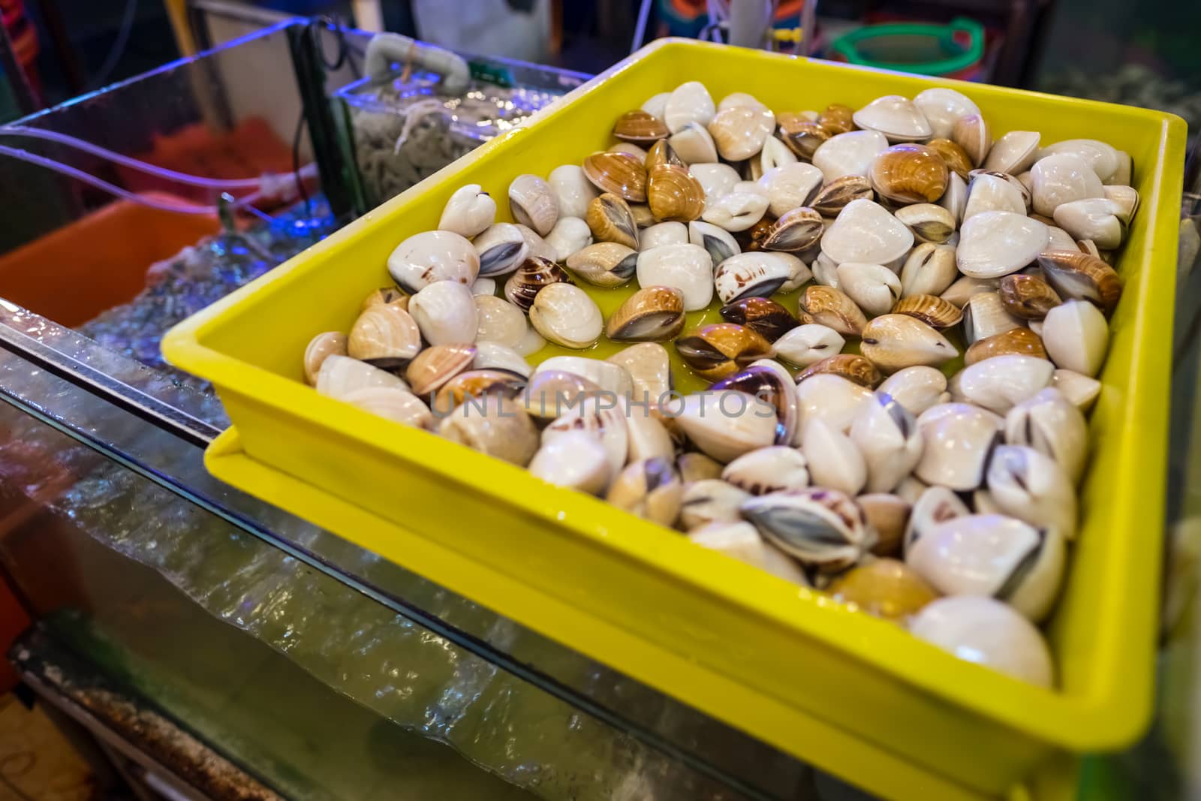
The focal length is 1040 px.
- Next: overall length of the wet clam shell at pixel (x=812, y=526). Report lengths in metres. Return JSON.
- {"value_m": 0.048}
